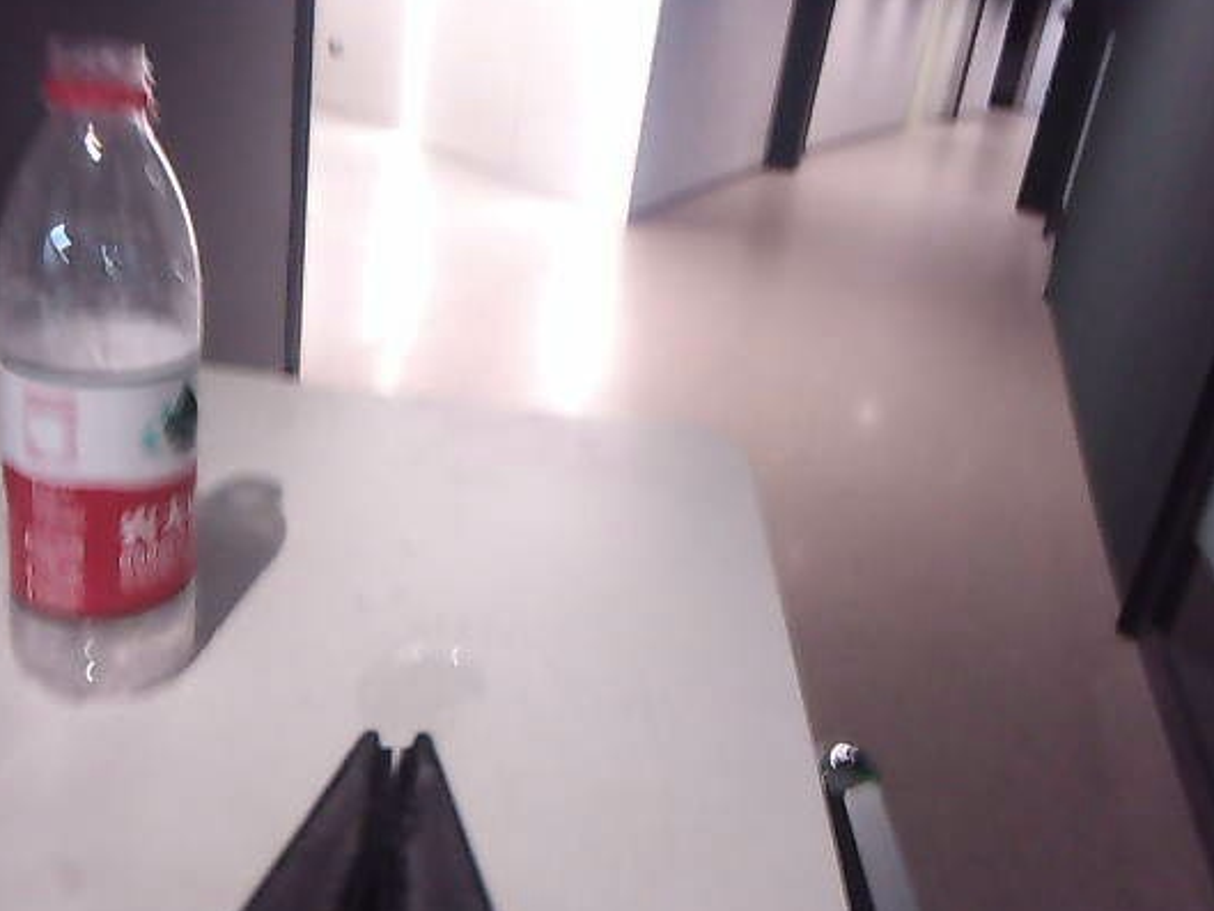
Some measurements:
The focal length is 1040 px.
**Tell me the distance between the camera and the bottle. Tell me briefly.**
Somewhere near 0.328 meters.

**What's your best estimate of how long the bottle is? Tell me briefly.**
Somewhere around 0.225 meters.

